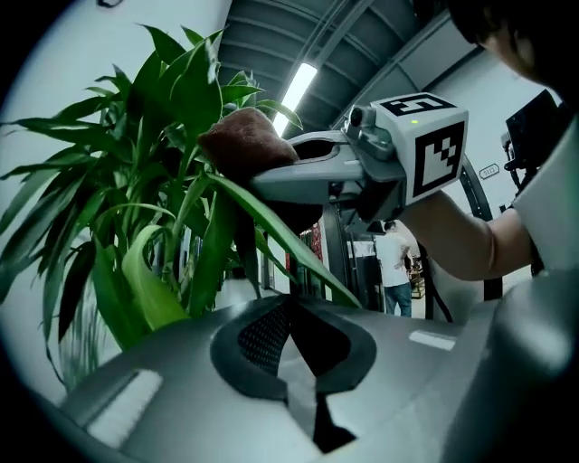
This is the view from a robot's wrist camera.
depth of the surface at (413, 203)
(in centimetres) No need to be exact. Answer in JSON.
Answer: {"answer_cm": 11}
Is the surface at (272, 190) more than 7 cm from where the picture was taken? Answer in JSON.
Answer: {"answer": true}
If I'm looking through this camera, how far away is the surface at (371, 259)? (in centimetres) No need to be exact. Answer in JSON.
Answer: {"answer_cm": 211}
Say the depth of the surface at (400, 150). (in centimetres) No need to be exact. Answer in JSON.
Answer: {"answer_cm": 9}
